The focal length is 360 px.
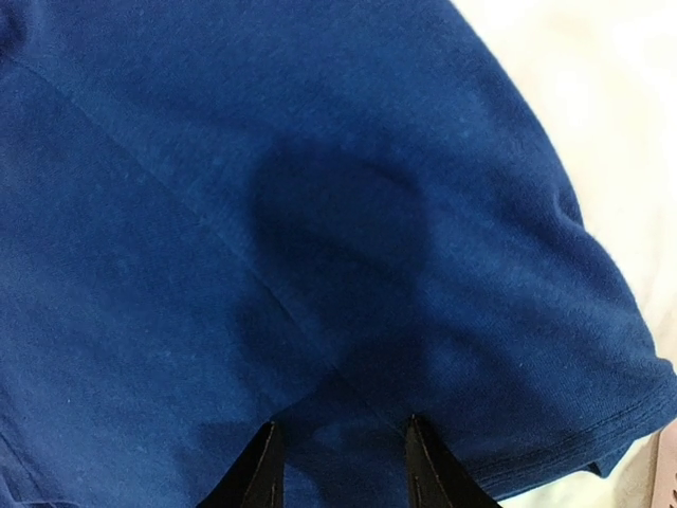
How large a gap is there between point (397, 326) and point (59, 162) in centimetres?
10.2

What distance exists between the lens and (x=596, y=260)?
0.253 ft

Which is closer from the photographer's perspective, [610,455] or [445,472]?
[445,472]

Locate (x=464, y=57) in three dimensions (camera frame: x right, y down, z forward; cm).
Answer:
(2.8, -4.4, 7.0)

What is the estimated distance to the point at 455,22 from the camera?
2.72 inches

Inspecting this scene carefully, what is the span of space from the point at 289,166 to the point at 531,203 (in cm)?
5.6

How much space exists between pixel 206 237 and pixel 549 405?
0.341 ft

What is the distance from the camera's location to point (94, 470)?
104 millimetres

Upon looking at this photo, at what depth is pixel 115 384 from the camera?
0.09 meters

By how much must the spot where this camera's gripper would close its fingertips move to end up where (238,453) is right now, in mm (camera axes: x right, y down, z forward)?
(-32, 9, 3)

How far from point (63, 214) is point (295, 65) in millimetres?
75

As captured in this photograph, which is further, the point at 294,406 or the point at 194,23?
the point at 294,406

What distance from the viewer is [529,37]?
7.3cm

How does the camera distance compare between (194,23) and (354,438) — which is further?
(354,438)

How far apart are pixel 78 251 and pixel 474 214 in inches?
4.11

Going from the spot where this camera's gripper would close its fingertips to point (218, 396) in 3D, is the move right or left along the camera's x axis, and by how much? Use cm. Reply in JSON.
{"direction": "left", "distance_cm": 3.5}

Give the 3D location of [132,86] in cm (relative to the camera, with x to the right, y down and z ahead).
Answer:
(-5.1, -4.1, 7.3)

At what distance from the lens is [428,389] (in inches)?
3.47

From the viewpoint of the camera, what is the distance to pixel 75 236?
0.08 metres

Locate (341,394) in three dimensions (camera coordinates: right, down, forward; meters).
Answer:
(0.000, 0.037, 0.090)

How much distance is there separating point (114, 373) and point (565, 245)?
13.0 centimetres

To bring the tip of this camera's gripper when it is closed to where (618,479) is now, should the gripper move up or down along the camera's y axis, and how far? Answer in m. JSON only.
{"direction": "down", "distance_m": 0.048}

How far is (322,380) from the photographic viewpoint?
89mm

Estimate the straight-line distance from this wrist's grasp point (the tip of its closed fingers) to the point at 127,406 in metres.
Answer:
0.07

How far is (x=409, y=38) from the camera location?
0.230 ft
